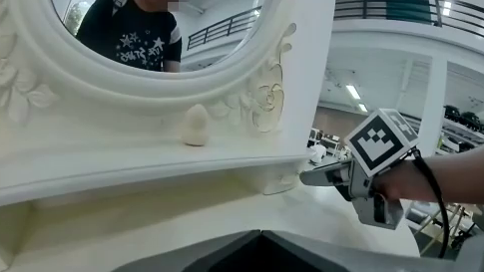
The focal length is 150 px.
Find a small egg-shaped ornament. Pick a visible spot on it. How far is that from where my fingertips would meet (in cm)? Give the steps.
Where the fingertips would meet: at (267, 224), depth: about 11.0 cm
Small egg-shaped ornament: at (197, 126), depth: about 19.7 cm
Ahead = object depth - fingertip depth = 19.7 - 11.0 = 8.7 cm
Right of the fingertips: about -9.1 cm
Down from the fingertips: about -9.4 cm
Total distance = sqrt(ahead^2 + right^2 + down^2) = sqrt(8.7^2 + (-9.1)^2 + (-9.4)^2) = 15.7 cm
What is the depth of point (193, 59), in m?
3.851
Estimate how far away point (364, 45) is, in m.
1.689
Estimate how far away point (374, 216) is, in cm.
18.1
